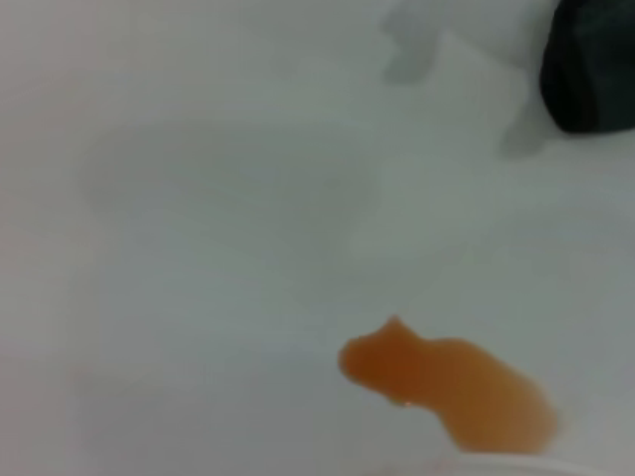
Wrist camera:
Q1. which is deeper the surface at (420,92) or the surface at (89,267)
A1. the surface at (420,92)

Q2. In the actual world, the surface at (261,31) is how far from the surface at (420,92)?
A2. about 2.9 in

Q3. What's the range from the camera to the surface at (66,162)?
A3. about 13.6 in

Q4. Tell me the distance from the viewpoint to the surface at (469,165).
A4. about 14.3 in

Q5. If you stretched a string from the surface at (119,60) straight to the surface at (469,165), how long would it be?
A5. about 5.8 in

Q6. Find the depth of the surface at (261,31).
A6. about 15.6 in

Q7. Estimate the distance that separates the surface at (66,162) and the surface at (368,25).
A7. about 5.7 in

